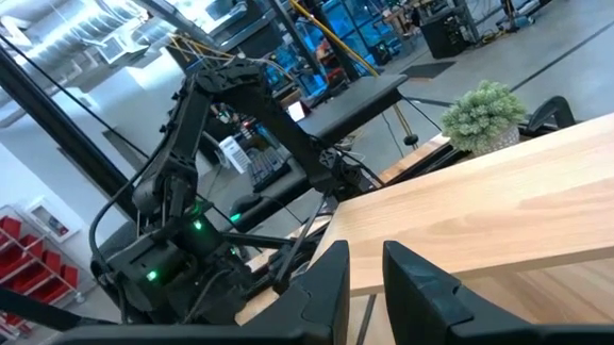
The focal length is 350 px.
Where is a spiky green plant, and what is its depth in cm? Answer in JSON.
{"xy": [490, 111], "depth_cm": 62.8}
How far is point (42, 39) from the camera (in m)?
3.528
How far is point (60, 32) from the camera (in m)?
3.560
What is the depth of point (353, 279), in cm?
38.3
